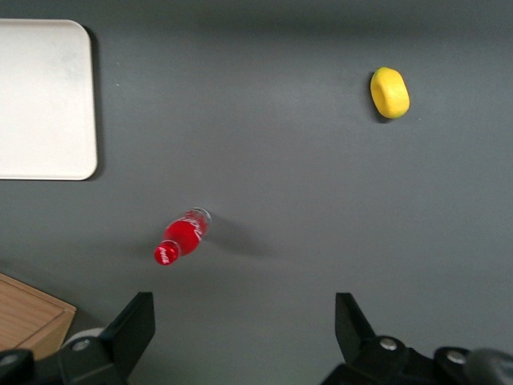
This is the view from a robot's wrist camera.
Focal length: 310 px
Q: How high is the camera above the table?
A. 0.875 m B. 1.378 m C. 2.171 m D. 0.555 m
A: D. 0.555 m
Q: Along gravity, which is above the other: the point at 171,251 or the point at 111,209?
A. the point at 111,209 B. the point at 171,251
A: B. the point at 171,251
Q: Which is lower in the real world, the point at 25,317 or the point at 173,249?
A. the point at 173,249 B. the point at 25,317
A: B. the point at 25,317
